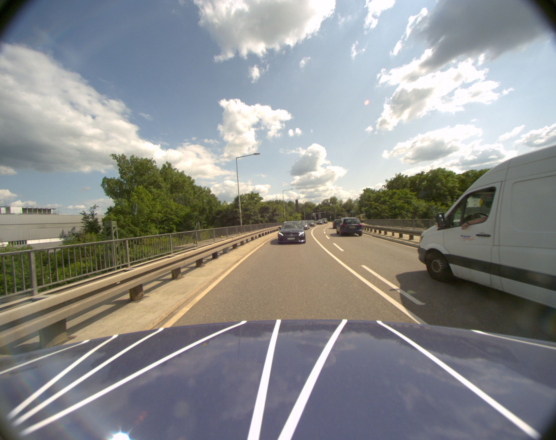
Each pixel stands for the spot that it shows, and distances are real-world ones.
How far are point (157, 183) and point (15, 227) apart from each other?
52723 millimetres

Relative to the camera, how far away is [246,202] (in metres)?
42.5

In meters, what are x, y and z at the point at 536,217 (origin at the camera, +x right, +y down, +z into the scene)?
(3.64, -0.07, 2.76)

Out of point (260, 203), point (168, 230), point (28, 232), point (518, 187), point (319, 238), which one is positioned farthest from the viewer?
point (28, 232)

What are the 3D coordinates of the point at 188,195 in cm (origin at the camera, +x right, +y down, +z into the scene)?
(-2898, -842, 6231)

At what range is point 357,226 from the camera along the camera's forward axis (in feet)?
52.4

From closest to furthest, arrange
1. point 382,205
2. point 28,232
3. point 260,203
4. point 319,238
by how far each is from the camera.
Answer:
1. point 319,238
2. point 260,203
3. point 382,205
4. point 28,232

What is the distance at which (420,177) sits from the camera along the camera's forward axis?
7184 cm

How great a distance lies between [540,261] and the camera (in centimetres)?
270

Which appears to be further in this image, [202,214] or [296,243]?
[202,214]

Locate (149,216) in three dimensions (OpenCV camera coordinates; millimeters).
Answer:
(-28701, -1169, 43197)

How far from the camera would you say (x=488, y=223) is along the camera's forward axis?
147 inches

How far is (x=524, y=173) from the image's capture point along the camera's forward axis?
2.98 m

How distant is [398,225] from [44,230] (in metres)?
111

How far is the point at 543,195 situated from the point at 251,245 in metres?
11.5

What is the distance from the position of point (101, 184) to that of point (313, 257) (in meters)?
77.2

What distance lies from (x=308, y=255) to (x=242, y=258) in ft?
9.89

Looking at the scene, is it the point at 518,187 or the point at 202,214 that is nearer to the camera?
the point at 518,187

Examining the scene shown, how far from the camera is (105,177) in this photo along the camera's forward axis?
59920 millimetres

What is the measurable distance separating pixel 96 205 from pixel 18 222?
2980cm

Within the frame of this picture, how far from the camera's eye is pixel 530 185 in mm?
2877

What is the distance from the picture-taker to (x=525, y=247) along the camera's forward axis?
9.36 feet
